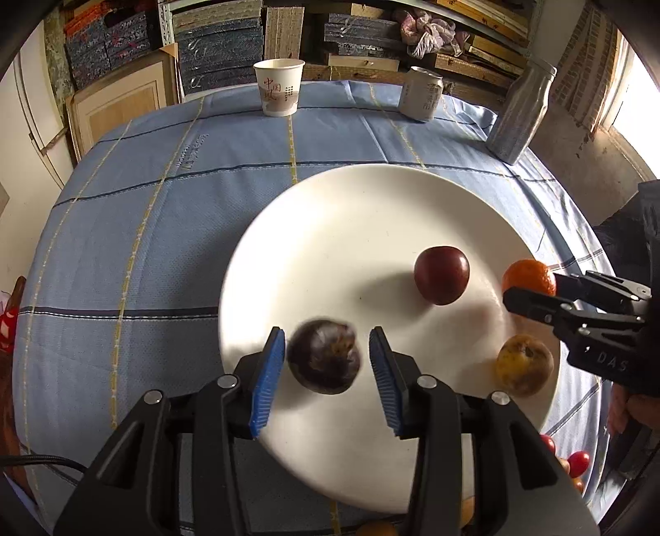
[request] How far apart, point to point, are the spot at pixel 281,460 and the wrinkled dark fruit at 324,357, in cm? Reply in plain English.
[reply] 5.6 centimetres or so.
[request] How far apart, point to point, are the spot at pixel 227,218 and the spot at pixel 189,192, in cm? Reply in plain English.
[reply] 6.6 centimetres or so.
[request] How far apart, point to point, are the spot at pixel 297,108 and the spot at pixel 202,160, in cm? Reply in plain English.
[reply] 18.3 centimetres or so.
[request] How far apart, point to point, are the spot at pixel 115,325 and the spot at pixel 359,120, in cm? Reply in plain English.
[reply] 38.8 centimetres or so.
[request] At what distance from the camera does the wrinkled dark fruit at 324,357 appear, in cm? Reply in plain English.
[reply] Roughly 11.7 centimetres.
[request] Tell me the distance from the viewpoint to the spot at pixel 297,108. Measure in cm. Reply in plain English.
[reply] 34.0 centimetres or so.
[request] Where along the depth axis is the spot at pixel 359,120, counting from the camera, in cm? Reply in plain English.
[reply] 32.6 centimetres from the camera.
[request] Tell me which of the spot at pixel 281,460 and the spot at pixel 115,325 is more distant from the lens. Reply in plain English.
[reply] The spot at pixel 115,325.
